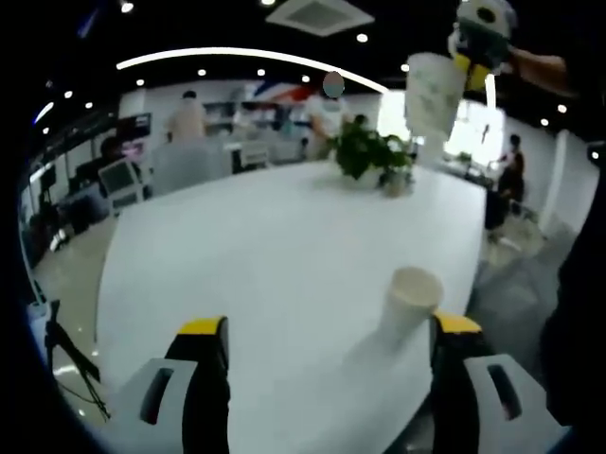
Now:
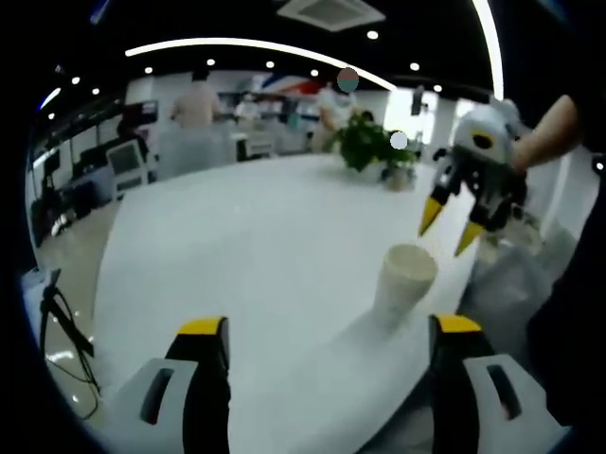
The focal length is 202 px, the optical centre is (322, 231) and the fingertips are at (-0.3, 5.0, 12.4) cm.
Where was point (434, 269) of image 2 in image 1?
[439, 291]
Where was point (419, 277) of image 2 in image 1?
[425, 303]
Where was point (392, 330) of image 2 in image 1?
[397, 348]
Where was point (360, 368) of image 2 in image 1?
[367, 388]
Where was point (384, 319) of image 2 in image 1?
[390, 338]
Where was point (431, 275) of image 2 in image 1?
[436, 300]
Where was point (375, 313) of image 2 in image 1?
[380, 334]
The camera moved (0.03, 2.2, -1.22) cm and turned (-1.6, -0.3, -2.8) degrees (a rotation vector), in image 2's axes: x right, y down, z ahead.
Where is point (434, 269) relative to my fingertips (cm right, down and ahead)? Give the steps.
In image 1: (439, 291)
Lens distortion: too large to triangulate
Depth by eye ≈ 22.4 cm
Right of the camera ≈ 14.1 cm
Down from the camera ≈ 4.7 cm
Offset = (right, down, depth) − fingertips = (14.1, 4.7, 22.4) − (-0.3, 5.0, 12.4) = (14.4, -0.3, 10.0) cm
Between the fingers? no
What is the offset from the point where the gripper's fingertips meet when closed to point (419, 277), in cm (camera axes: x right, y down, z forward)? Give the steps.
In image 1: (425, 303)
Lens distortion: too large to triangulate
Depth by eye ≈ 22.8 cm
Right of the camera ≈ 12.2 cm
Down from the camera ≈ 5.8 cm
Offset = (right, down, depth) − fingertips = (12.2, 5.8, 22.8) − (-0.3, 5.0, 12.4) = (12.5, 0.8, 10.4) cm
Between the fingers? no
